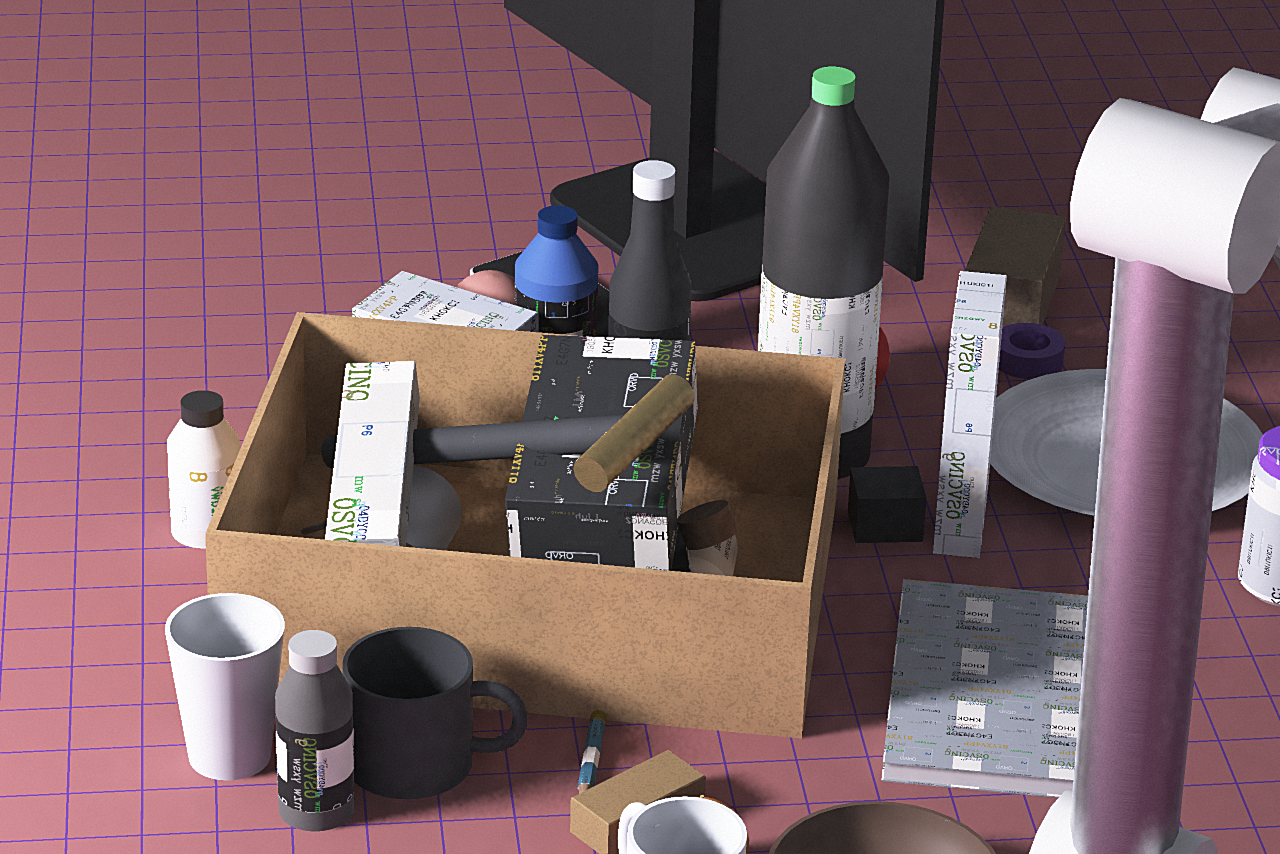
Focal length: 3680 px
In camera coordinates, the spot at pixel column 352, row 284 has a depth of 9.7 feet.
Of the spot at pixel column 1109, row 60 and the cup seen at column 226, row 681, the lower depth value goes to the cup seen at column 226, row 681.
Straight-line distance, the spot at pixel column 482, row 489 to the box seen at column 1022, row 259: 1.7 feet.
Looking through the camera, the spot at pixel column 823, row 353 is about 8.7 feet away.
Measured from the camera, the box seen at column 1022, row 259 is 9.6 feet away.
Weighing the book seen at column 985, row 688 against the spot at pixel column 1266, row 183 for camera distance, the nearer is the spot at pixel column 1266, row 183.
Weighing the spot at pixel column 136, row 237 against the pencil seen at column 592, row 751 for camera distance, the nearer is the pencil seen at column 592, row 751.
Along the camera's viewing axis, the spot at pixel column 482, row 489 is 8.8 feet out.
